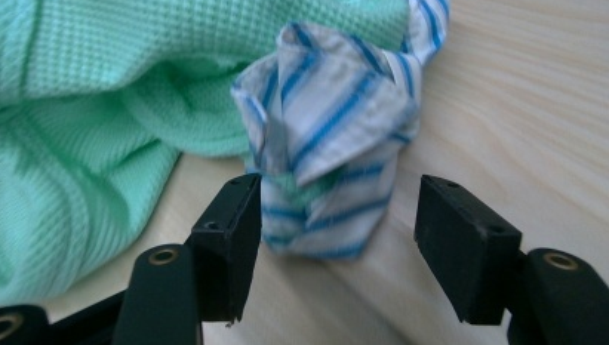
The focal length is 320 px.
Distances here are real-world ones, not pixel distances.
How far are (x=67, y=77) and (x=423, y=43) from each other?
13.8cm

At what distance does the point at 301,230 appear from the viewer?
110mm

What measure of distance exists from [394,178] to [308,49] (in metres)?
0.058

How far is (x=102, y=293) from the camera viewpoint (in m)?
0.119

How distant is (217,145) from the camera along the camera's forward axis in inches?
5.06

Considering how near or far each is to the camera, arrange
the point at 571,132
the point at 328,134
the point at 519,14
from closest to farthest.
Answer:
the point at 328,134, the point at 571,132, the point at 519,14

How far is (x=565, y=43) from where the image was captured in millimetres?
147

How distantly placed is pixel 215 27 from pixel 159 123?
4.8 cm

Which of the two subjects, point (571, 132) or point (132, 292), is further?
point (571, 132)

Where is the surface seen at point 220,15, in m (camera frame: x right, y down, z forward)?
(-0.028, -0.053, 0.108)

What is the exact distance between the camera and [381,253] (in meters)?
0.113

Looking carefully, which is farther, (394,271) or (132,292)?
(394,271)

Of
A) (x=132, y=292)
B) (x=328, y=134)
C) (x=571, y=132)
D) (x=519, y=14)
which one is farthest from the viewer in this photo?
(x=519, y=14)

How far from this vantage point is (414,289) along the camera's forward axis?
0.348 ft

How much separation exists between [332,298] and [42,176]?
0.374 feet

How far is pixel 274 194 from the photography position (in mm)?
99

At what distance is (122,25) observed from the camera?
0.110 m

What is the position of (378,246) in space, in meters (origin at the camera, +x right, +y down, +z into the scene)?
(0.026, 0.026, 0.114)

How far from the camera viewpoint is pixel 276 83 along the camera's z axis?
0.350 feet

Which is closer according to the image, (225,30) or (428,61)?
(225,30)

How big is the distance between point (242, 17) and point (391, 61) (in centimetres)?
5.4

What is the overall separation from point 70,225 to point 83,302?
30 millimetres

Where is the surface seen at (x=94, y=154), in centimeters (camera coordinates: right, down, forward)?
(-8.7, -0.7, 13.2)
